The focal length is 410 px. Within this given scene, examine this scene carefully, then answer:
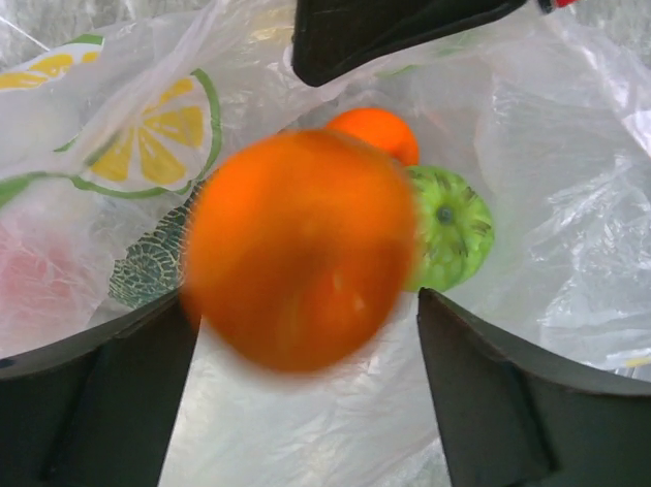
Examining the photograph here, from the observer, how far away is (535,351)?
0.290 feet

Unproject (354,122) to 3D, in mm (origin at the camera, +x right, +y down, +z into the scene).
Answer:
(19, -78, 261)

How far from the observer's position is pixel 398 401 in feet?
1.093

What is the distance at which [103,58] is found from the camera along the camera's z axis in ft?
0.696

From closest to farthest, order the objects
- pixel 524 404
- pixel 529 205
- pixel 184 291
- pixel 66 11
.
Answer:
1. pixel 524 404
2. pixel 184 291
3. pixel 66 11
4. pixel 529 205

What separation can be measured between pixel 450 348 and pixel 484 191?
25.4 cm

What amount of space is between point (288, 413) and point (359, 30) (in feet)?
0.929

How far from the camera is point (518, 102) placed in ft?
1.101

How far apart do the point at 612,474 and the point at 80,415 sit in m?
0.089

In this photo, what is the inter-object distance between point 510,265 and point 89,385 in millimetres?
331

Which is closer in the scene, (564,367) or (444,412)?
(564,367)

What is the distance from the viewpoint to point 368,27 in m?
0.130

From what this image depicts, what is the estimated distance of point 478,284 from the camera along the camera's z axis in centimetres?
33.8

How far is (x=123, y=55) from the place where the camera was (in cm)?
21.4

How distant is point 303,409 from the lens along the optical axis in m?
0.323

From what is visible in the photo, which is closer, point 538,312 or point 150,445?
point 150,445

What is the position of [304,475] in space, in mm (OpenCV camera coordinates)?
(-17, 189, 326)

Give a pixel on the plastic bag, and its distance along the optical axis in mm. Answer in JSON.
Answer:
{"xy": [559, 152], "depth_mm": 344}
